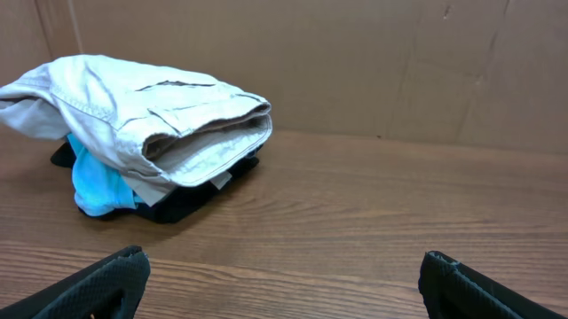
The side of the gripper that the dark garment @ (188, 198) is on is the left.
Along where the gripper points, the separation between its tips and the dark garment @ (188, 198) is 0.232 m.
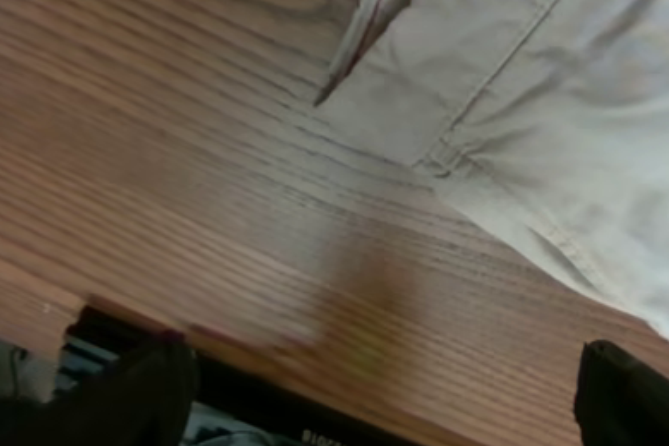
The side of the gripper that the beige shorts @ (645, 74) is on is the right.
Along where the gripper points, the separation between its tips and the beige shorts is 0.115 m.
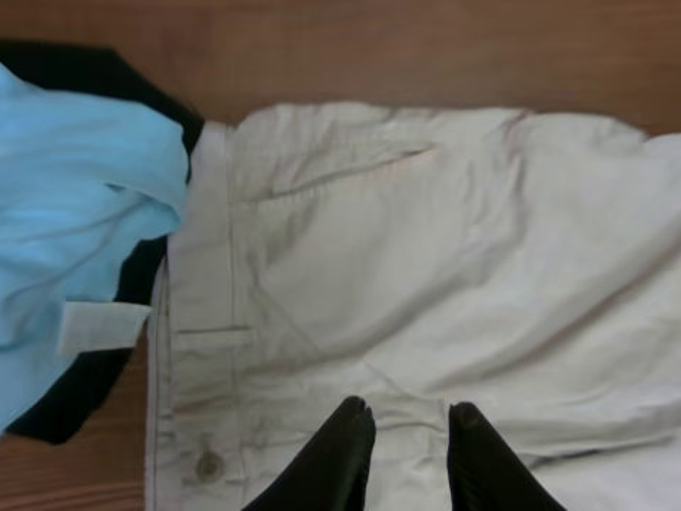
The side of the gripper that the dark garment @ (57, 66) is on is the left.
Along where the gripper points, the separation between its tips and the dark garment @ (57, 66) is 0.189 m.
